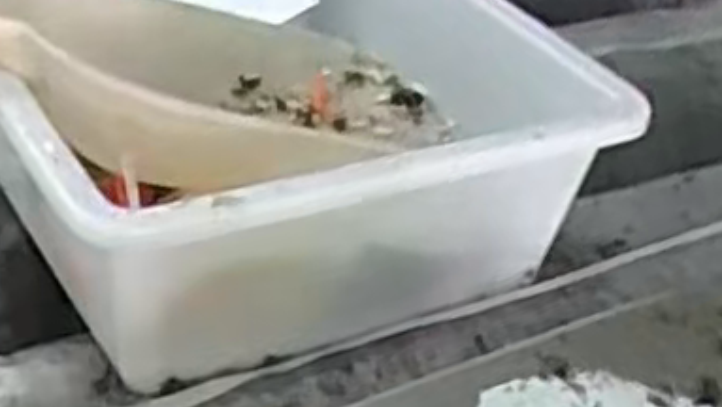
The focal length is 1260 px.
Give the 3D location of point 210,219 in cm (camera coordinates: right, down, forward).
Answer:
(-5.8, 0.6, 47.9)

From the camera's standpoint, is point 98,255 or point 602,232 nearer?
point 98,255

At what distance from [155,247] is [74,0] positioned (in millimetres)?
214

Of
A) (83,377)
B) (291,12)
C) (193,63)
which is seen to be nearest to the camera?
(83,377)

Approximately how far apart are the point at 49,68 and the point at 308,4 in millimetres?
274

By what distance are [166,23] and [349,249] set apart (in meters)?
0.21

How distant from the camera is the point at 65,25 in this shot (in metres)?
0.63

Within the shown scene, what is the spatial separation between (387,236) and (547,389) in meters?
0.15

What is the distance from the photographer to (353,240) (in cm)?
54.3

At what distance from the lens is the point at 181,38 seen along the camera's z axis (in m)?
0.69

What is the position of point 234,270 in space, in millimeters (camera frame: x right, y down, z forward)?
(-52, 28, 519)

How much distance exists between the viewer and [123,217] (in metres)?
0.47

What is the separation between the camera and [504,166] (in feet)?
1.82

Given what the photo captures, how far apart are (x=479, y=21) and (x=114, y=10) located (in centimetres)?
20.8

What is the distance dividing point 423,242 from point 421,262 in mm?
17

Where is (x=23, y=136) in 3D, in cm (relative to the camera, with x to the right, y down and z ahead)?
(-13.4, -2.7, 49.4)

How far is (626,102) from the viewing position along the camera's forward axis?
0.59 meters

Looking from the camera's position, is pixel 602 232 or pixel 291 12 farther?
pixel 291 12

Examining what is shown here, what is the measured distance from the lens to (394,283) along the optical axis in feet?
1.93

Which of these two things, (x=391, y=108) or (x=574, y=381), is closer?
(x=574, y=381)

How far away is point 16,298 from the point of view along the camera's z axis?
65.0 cm

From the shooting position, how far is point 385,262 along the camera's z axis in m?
0.57

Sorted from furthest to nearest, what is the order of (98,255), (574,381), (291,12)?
(291,12) → (98,255) → (574,381)
